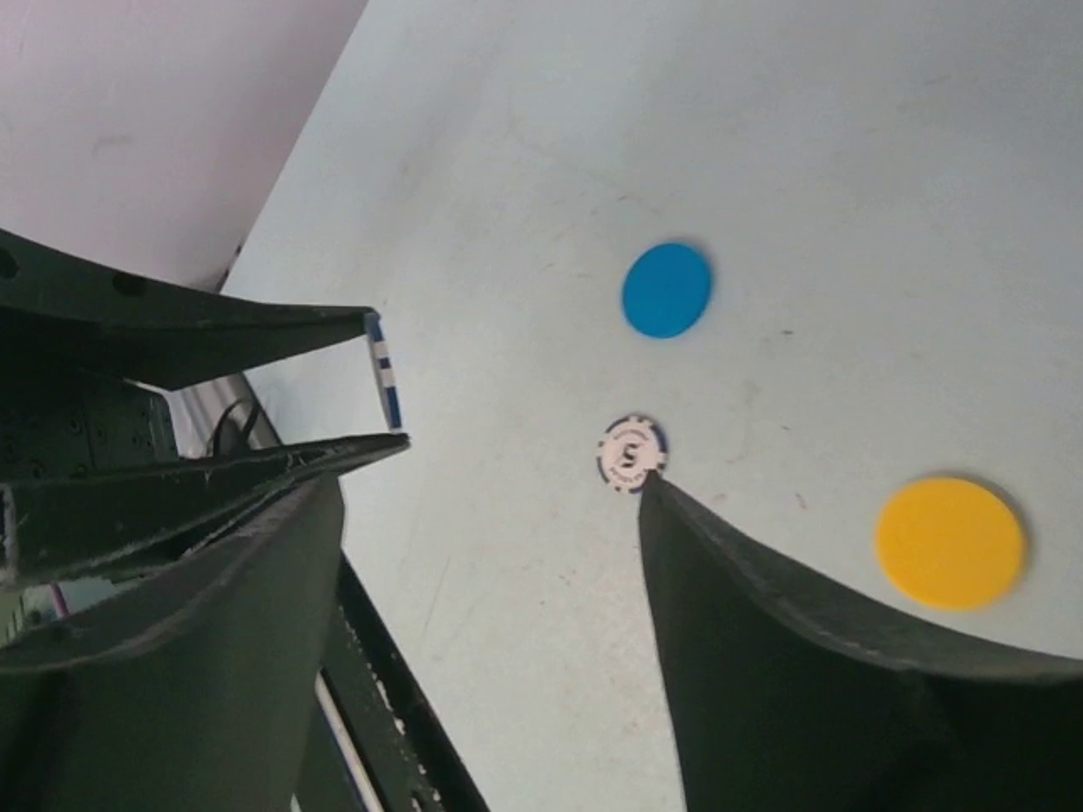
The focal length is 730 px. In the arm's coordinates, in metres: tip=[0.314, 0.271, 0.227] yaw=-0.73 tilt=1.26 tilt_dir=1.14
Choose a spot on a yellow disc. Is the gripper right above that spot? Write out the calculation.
Yellow disc: pixel (951, 533)
Where the gripper would land: (838, 542)
Error right in the picture ≈ 0.043 m
Error up in the picture ≈ 0.001 m
Picture right, in the arm's axes = (cos(yaw), sin(yaw)) = (cos(-0.73), sin(-0.73)) = (0.745, -0.667)
Picture up, in the arm's axes = (-sin(yaw), cos(yaw)) = (0.667, 0.745)
Move = error right × picture right + error up × picture up = 0.043 × (0.745, -0.667) + 0.001 × (0.667, 0.745) = (0.033, -0.028) m
New position = tip + move = (0.314, 0.271) + (0.033, -0.028) = (0.347, 0.243) m
Distance to move = √(0.033² + (-0.028)²) = 0.043 m
Lined up (within 0.02 m)? 0.043 ≥ 0.02, so no
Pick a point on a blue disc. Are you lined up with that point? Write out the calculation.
Blue disc: pixel (667, 279)
Where the gripper would land: (838, 542)
Error right in the picture ≈ -0.067 m
Error up in the picture ≈ 0.137 m
Picture right, in the arm's axes = (cos(yaw), sin(yaw)) = (cos(-0.73), sin(-0.73)) = (0.745, -0.667)
Picture up, in the arm's axes = (-sin(yaw), cos(yaw)) = (0.667, 0.745)
Move = error right × picture right + error up × picture up = -0.067 × (0.745, -0.667) + 0.137 × (0.667, 0.745) = (0.041, 0.147) m
New position = tip + move = (0.314, 0.271) + (0.041, 0.147) = (0.355, 0.418) m
Distance to move = √(0.041² + 0.147²) = 0.153 m
Lined up (within 0.02 m)? 0.153 ≥ 0.02, so no
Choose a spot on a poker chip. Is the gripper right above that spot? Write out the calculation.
Poker chip: pixel (632, 444)
Where the gripper would land: (838, 542)
Error right in the picture ≈ -0.094 m
Error up in the picture ≈ 0.054 m
Picture right, in the arm's axes = (cos(yaw), sin(yaw)) = (cos(-0.73), sin(-0.73)) = (0.745, -0.667)
Picture up, in the arm's axes = (-sin(yaw), cos(yaw)) = (0.667, 0.745)
Move = error right × picture right + error up × picture up = -0.094 × (0.745, -0.667) + 0.054 × (0.667, 0.745) = (-0.034, 0.103) m
New position = tip + move = (0.314, 0.271) + (-0.034, 0.103) = (0.280, 0.374) m
Distance to move = √((-0.034)² + 0.103²) = 0.108 m
Lined up (within 0.02 m)? 0.108 ≥ 0.02, so no
